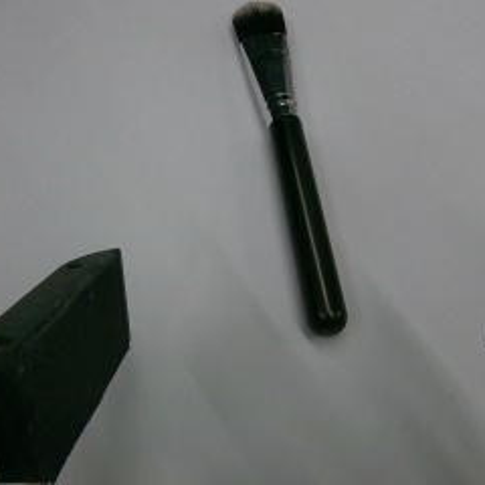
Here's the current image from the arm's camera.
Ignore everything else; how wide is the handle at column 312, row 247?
10mm.
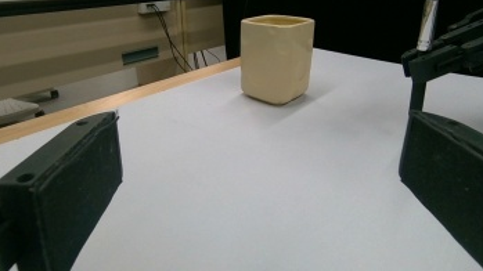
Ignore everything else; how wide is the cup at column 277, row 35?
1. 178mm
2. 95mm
2
